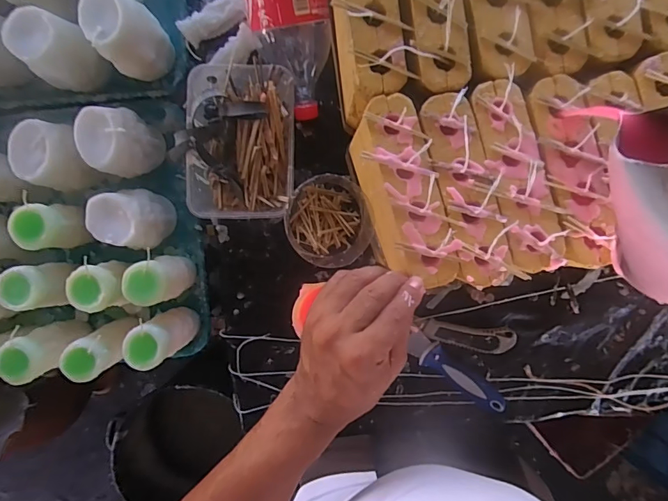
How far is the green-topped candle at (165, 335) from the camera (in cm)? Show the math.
Edge pixels: (124, 361), (197, 313)
Actual size ≈ 11.2 cm
Size in the image = √((197 − 124)² + (361 − 313)²) = 87 px
Focal length ≈ 430 px
Depth = focal length × actual size / size in the image = 430 × 11.2 / 87 = 55.4 cm
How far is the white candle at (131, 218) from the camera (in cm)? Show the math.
Edge pixels: (85, 218), (177, 218)
Actual size ≈ 11.8 cm
Size in the image = 177 − 85 = 92 px
Depth = focal length × actual size / size in the image = 430 × 11.8 / 92 = 55.2 cm
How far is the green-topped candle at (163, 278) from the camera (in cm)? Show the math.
Edge pixels: (121, 291), (196, 269)
Actual size ≈ 10.0 cm
Size in the image = √((196 − 121)² + (291 − 269)²) = 78 px
Depth = focal length × actual size / size in the image = 430 × 10.0 / 78 = 55.1 cm
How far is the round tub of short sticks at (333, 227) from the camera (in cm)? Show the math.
Edge pixels: (327, 173), (327, 269)
Actual size ≈ 11.0 cm
Size in the image = 269 − 173 = 96 px
Depth = focal length × actual size / size in the image = 430 × 11.0 / 96 = 49.3 cm
